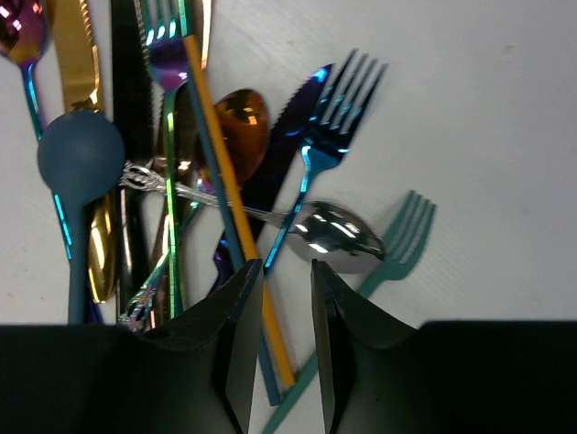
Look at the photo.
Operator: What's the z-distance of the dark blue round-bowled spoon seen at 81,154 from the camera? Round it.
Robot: about 17 centimeters
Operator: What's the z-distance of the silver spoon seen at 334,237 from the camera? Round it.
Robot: about 18 centimeters
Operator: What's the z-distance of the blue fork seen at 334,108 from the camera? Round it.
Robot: about 18 centimeters
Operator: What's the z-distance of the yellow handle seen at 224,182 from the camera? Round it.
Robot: about 18 centimeters
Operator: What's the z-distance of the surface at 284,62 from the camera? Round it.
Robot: about 18 centimeters
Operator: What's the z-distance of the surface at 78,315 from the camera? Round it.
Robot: about 19 centimeters
